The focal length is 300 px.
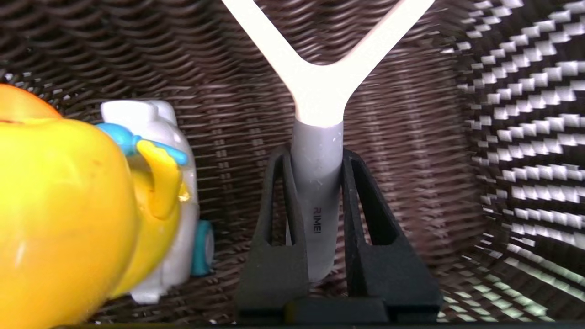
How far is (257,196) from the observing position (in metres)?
0.167

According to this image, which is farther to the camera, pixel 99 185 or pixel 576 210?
pixel 576 210

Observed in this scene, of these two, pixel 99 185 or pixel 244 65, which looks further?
pixel 244 65

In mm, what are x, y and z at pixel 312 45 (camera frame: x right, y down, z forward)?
(11, -64, 156)

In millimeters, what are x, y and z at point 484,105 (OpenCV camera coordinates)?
(105, -33, 159)

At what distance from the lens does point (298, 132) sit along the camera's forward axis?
10.5cm

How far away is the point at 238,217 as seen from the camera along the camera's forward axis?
165mm

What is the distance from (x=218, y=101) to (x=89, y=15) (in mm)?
70

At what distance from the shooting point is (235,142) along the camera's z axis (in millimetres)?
167

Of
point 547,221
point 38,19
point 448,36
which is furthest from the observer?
point 448,36

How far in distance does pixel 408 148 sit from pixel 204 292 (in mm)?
142

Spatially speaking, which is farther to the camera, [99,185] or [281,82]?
[281,82]

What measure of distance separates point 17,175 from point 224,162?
116 millimetres

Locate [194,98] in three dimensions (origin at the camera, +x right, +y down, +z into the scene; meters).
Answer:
(-0.055, -0.039, 0.166)

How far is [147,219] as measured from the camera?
101 mm

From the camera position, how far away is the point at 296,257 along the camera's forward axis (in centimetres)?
7.4

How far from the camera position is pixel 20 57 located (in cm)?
12.6

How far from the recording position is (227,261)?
6.46 inches

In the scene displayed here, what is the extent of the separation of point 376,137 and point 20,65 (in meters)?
0.176

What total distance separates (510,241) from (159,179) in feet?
0.572

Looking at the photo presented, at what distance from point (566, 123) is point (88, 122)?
0.232m

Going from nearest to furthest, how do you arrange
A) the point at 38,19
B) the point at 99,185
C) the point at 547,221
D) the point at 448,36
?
1. the point at 99,185
2. the point at 38,19
3. the point at 547,221
4. the point at 448,36

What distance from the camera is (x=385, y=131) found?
0.560ft
